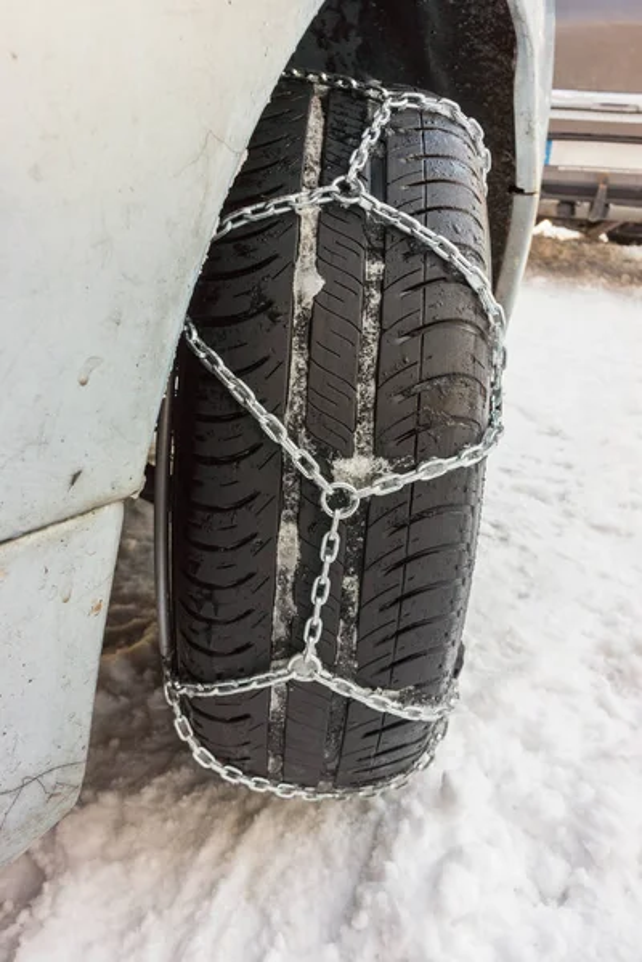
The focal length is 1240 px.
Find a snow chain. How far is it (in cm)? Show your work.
Location: (344, 493)
Endpoints: (305, 794), (389, 95)
Apparent size = sqrt((389 - 305)^2 + (794 - 95)^2) = 704 px
Real size ≈ 55.1 cm
Depth = focal length * real size / apparent size = 1240 * 55.1 / 704 = 97.1 cm
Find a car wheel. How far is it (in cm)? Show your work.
Location: (358, 417)
Endpoints: (300, 783), (363, 100)
Apparent size = sqrt((363 - 300)^2 + (783 - 100)^2) = 686 px
Real size ≈ 53.9 cm
Depth = focal length * real size / apparent size = 1240 * 53.9 / 686 = 97.4 cm
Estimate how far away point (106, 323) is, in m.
0.786
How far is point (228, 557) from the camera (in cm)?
97.8
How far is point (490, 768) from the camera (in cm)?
123.8
